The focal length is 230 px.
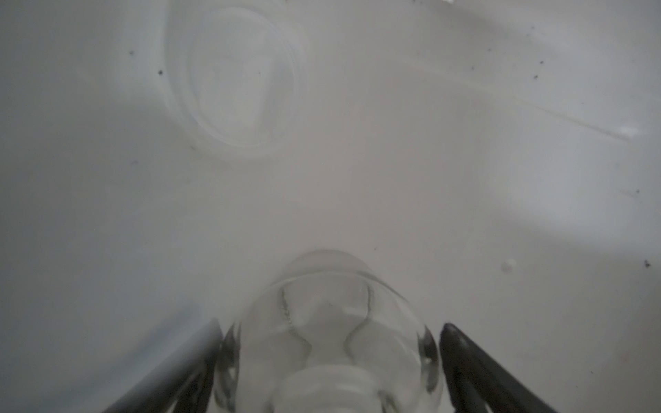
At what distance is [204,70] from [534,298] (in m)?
0.20

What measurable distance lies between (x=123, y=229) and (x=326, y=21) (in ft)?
0.43

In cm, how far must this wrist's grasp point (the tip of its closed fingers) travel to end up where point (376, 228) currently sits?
5.1

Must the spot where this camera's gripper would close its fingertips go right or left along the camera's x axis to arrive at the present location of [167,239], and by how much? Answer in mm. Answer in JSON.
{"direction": "left", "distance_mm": 81}

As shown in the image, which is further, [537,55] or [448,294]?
[448,294]

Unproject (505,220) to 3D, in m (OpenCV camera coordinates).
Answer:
(0.087, 0.007, 0.114)

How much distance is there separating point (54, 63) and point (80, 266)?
3.54 inches

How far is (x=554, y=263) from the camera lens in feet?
0.40

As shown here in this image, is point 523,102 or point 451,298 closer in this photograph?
point 523,102

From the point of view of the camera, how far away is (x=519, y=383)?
0.210 feet

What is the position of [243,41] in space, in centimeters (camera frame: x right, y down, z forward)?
(-3.5, -6.3, 9.4)

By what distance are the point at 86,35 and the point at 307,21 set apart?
3.49 inches

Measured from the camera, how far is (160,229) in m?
0.12

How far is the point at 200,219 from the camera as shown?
114 millimetres

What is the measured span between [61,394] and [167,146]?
172 millimetres

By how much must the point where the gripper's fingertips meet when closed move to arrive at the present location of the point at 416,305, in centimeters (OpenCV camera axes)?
(4.9, 0.0, 3.3)

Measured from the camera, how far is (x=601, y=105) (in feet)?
0.33

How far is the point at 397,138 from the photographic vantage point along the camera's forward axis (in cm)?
10.4

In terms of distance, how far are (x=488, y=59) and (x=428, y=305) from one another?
11.3 centimetres

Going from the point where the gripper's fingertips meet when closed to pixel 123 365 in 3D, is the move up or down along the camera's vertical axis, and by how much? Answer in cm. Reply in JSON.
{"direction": "down", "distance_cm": 4.0}

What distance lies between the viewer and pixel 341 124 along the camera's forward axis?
0.337 feet

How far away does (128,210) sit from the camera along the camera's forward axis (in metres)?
0.11

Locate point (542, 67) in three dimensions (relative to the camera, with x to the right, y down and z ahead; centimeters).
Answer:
(8.9, -5.4, 9.6)

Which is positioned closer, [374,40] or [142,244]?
[374,40]

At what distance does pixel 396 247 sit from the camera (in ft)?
0.39
